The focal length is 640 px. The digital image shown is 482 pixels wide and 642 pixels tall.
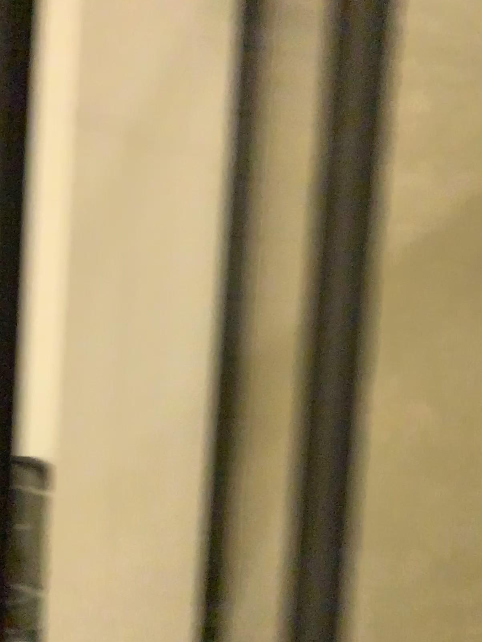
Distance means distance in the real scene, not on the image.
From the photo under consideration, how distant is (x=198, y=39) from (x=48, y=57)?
3.78ft

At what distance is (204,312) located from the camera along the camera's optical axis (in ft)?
4.39

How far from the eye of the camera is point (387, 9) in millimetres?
656

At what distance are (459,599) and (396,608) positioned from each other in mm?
96

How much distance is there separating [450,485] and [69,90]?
1982mm

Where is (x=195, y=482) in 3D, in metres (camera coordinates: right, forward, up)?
(-0.10, 1.34, -0.34)

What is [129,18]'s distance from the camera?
1519 mm

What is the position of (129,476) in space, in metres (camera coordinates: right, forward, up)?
(-0.26, 1.47, -0.36)

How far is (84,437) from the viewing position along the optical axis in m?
1.51

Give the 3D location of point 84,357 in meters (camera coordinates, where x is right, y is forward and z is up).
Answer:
(-0.37, 1.51, -0.09)

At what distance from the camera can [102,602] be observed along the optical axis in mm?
1567

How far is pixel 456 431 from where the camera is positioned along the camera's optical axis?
32.4 inches

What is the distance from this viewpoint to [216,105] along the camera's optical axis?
54.8 inches

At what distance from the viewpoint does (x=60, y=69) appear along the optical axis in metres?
2.31

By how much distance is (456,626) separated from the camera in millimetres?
909

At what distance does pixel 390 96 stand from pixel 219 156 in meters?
0.65
